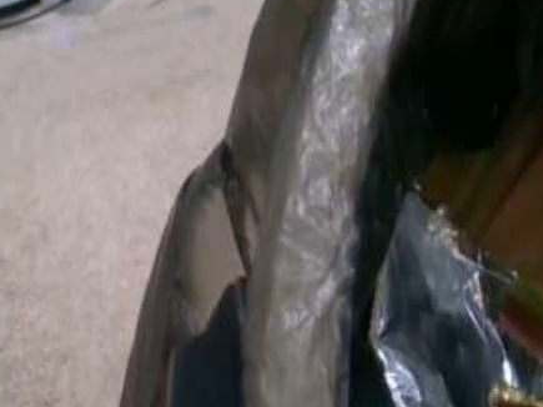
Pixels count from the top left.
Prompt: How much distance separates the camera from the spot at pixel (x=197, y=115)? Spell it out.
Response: ninety-two centimetres

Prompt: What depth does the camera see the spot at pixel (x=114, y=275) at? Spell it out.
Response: sixty-seven centimetres

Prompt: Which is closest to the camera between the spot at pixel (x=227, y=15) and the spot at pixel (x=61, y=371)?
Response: the spot at pixel (x=61, y=371)

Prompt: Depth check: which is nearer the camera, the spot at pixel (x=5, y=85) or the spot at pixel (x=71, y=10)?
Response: the spot at pixel (x=5, y=85)

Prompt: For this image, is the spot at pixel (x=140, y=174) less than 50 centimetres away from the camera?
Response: nope

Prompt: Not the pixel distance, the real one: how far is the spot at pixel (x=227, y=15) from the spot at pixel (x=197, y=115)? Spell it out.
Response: thirty-two centimetres

